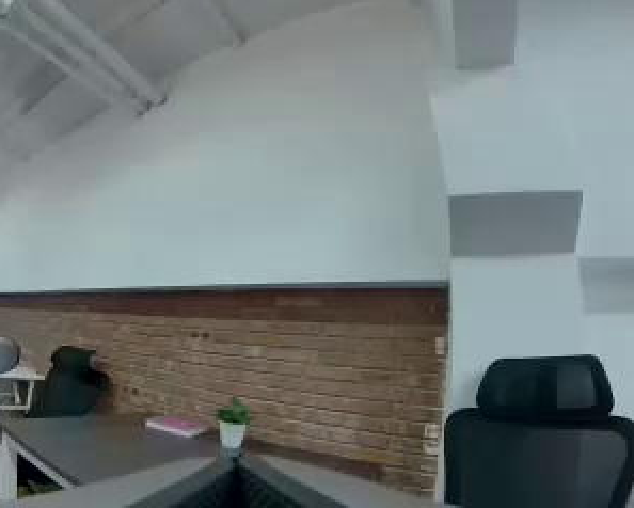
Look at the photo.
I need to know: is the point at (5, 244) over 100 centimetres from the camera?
yes

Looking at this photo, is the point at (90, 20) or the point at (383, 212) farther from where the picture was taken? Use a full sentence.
Between the point at (90, 20) and the point at (383, 212), the greater distance from the camera belongs to the point at (90, 20).

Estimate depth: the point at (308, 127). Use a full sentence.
From the lens, the point at (308, 127) is about 149 centimetres away.

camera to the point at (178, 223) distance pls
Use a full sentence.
The point at (178, 223) lies at roughly 156 centimetres from the camera.

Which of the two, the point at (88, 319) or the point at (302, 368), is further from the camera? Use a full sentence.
Checking the point at (88, 319) against the point at (302, 368), the farther from the camera turns out to be the point at (88, 319).

